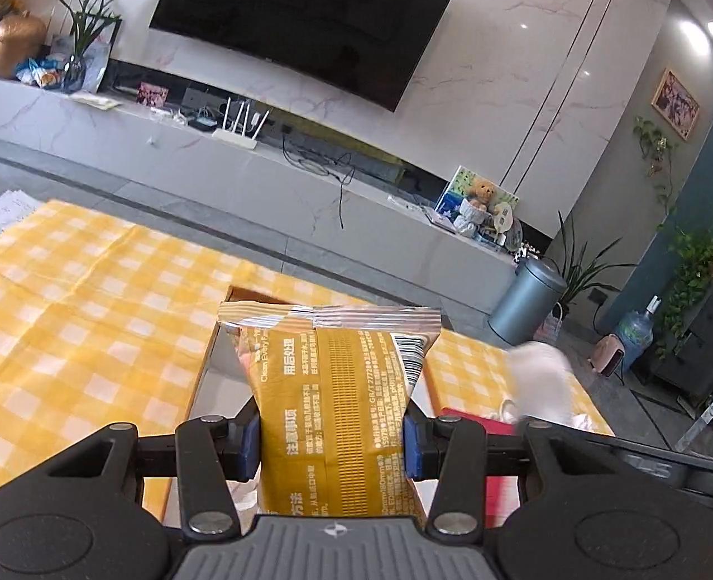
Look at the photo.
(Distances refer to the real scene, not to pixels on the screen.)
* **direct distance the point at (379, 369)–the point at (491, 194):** 2.01 m
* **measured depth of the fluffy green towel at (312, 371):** Not visible
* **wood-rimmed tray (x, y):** (205, 371)
